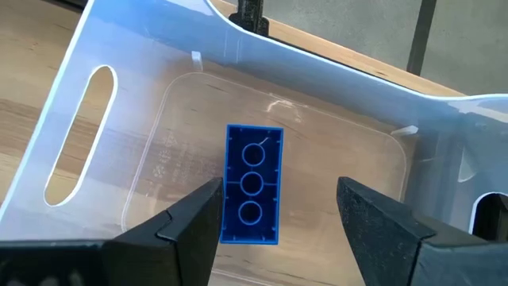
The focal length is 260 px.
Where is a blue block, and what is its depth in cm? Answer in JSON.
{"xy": [252, 164], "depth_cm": 14.5}
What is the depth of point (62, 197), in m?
0.153
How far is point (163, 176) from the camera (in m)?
0.162
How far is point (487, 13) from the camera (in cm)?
124.3
